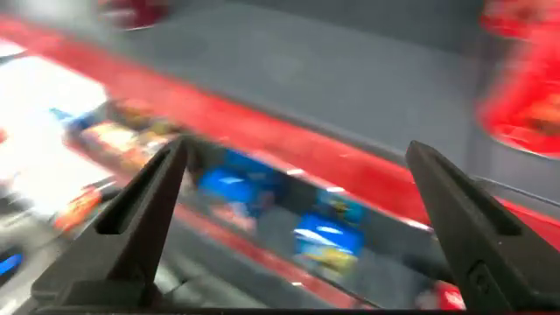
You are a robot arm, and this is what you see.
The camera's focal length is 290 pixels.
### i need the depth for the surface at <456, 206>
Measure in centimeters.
~8.8 centimeters

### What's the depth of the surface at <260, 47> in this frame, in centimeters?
~27.7 centimeters

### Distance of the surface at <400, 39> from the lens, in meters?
~0.273 meters

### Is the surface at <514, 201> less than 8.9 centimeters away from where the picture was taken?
no

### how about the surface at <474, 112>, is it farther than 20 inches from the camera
no

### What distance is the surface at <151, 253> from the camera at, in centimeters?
~8.7 centimeters

